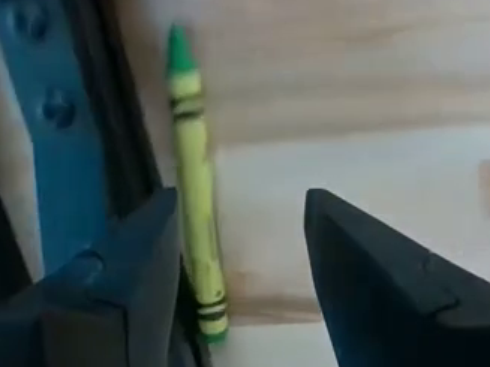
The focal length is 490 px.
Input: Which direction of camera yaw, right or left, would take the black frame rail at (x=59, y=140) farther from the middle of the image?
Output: right
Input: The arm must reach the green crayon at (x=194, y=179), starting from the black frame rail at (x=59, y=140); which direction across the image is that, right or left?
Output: right
